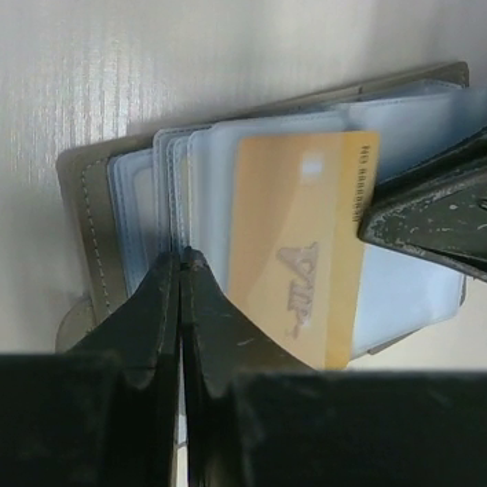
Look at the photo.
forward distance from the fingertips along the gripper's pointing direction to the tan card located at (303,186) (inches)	0.9
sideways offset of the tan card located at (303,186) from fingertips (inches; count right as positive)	1.4
